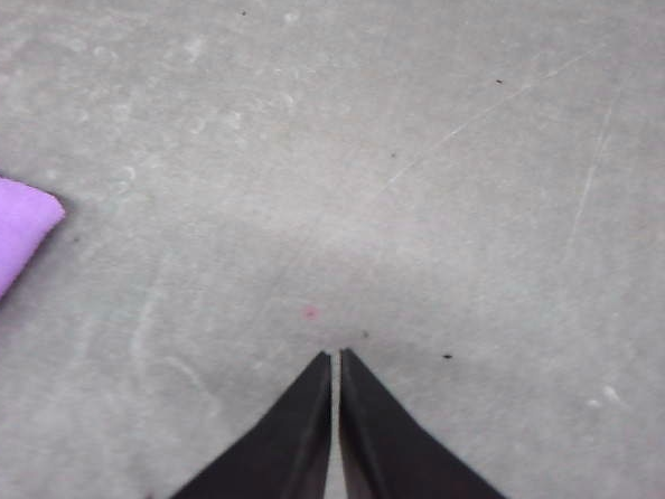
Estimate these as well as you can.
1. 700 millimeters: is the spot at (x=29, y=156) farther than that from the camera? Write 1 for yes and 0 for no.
0
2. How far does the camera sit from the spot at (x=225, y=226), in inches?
13.5 inches.
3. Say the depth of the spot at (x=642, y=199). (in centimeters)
38.8 centimeters.
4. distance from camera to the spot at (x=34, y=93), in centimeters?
37.8 centimeters.
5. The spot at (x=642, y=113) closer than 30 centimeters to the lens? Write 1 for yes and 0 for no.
0
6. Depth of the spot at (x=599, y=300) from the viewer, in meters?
0.346 meters.
